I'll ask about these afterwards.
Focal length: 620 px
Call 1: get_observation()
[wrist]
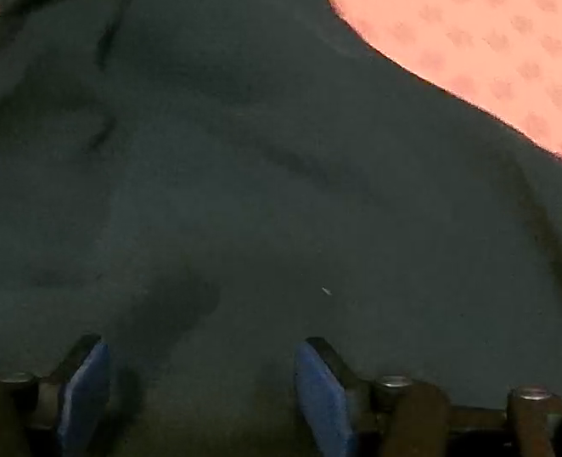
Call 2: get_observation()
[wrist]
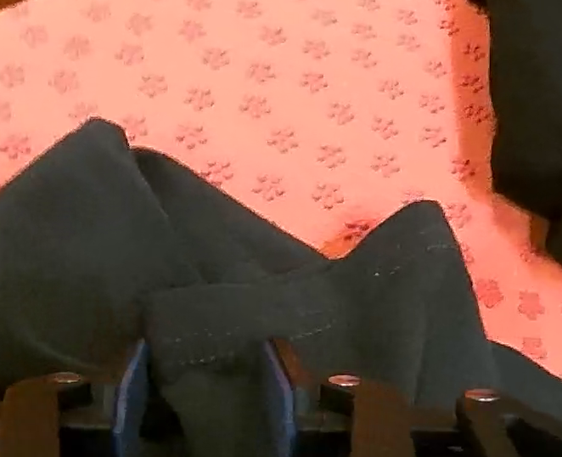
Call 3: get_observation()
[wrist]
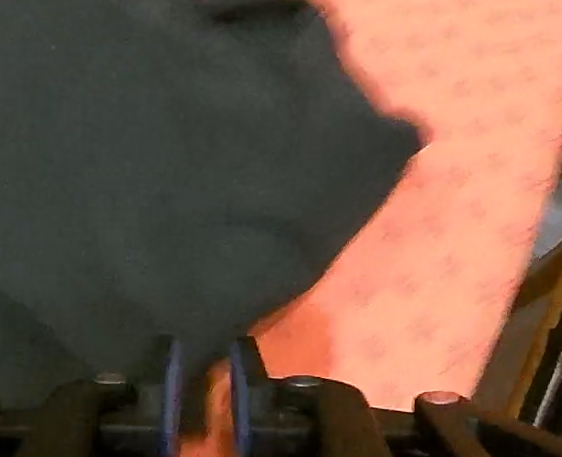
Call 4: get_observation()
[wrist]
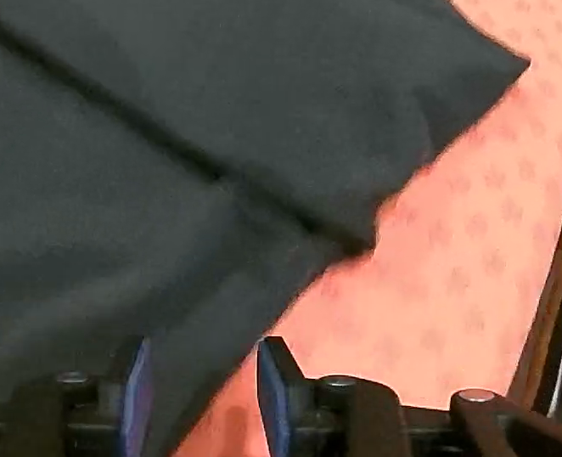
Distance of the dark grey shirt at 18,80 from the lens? The dark grey shirt at 18,80 is at a depth of 26.4cm.
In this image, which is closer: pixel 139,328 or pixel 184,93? Depth-wise, of pixel 139,328 and pixel 184,93, the nearer is pixel 139,328.
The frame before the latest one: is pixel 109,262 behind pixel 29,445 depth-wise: Yes.
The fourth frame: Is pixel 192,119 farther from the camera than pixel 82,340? Yes.
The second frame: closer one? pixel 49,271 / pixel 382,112 Of pixel 382,112 and pixel 49,271, the one nearer the lens is pixel 49,271.
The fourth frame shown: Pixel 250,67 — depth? By my estimate, pixel 250,67 is 26.5cm from the camera.
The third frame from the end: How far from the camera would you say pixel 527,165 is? Pixel 527,165 lies at roughly 22.1cm from the camera.
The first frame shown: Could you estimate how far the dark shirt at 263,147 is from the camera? From the lens, the dark shirt at 263,147 is about 23.8cm away.
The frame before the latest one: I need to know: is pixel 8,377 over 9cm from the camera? Yes.
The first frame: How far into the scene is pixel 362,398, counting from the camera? The distance from the camera to pixel 362,398 comes out to 10.0cm.
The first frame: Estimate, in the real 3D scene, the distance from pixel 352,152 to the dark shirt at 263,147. As the crow flies, pixel 352,152 to the dark shirt at 263,147 is 3.3cm.
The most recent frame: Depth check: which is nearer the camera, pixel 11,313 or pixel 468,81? Between pixel 11,313 and pixel 468,81, the one more in the foreground is pixel 11,313.
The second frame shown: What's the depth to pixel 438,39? The z-distance from the camera to pixel 438,39 is 28.6cm.
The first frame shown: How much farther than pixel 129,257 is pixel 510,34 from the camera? With pixel 129,257 set to zero depth, pixel 510,34 sits at 5.7cm.
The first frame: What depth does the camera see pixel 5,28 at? The distance from the camera to pixel 5,28 comes out to 23.9cm.
